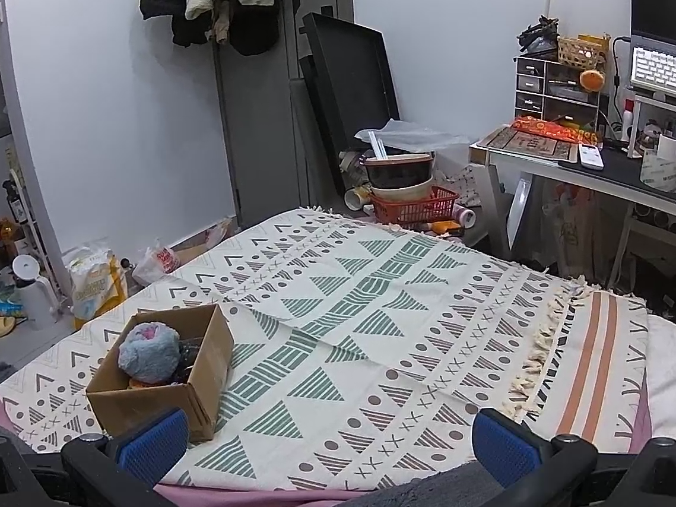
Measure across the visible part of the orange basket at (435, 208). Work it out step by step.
True size ≈ 20.1 cm
Edge pixels: (374, 212), (456, 201)
Size in pixels = sqrt((456 - 374)^2 + (212 - 201)^2) = 83 px
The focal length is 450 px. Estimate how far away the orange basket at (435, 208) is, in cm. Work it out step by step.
Depth = focal length * true size / size in pixels = 450 * 20.1 / 83 = 109.0 cm
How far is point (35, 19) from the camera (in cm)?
106.3
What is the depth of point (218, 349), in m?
0.604
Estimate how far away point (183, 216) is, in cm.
190.3
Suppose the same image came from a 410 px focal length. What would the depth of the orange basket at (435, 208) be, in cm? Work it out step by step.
Depth = focal length * true size / size in pixels = 410 * 20.1 / 83 = 99.3 cm
